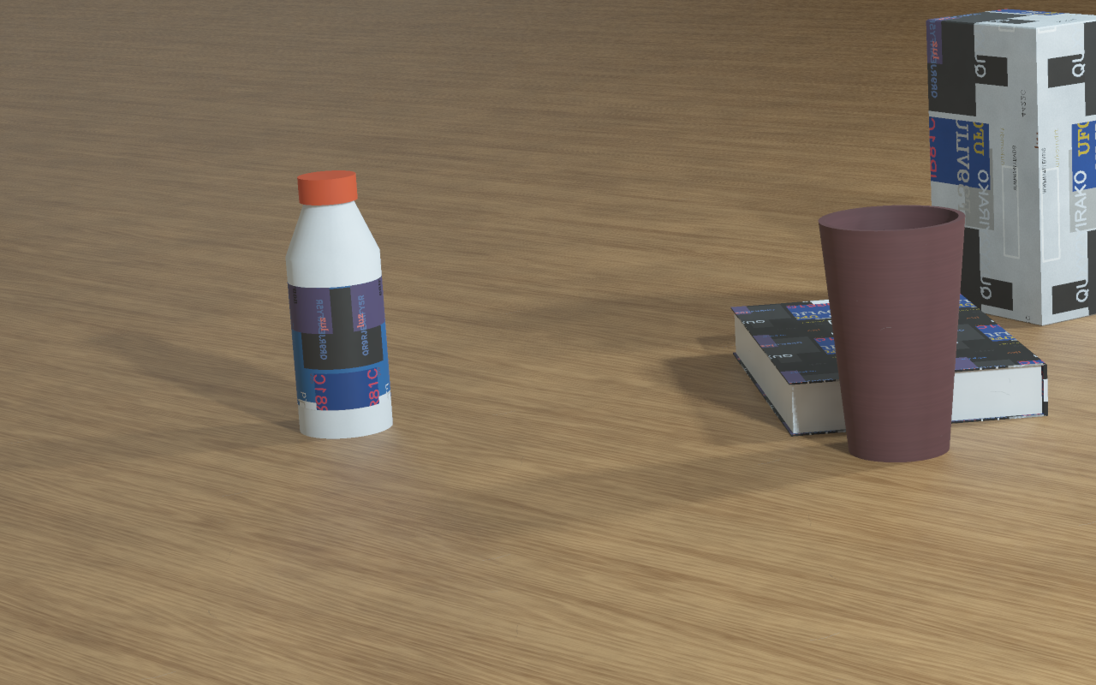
[INFO] the cup @ x=895, y=325 span: 0.13m
[INFO] the bottle @ x=336, y=312 max extent: 0.14m
[INFO] the bottle @ x=336, y=312 width, estimated: 0.05m
[INFO] the cup @ x=895, y=325 breadth: 0.06m
